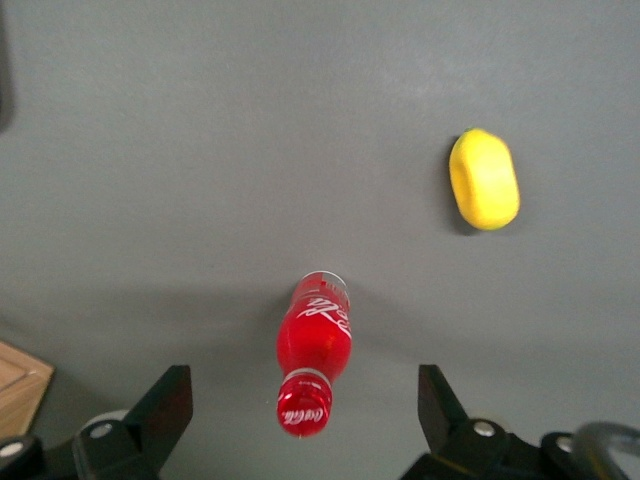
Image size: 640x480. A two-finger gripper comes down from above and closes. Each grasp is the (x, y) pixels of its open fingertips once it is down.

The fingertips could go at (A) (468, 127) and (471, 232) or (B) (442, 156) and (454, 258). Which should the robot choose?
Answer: A

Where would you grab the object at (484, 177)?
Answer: [[450, 224], [498, 133]]

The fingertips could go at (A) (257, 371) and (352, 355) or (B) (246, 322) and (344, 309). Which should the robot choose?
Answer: A

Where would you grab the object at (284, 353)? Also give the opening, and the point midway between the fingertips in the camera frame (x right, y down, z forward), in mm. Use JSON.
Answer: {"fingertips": [[257, 351], [358, 394]], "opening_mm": 56, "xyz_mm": [-8, 67, 194]}

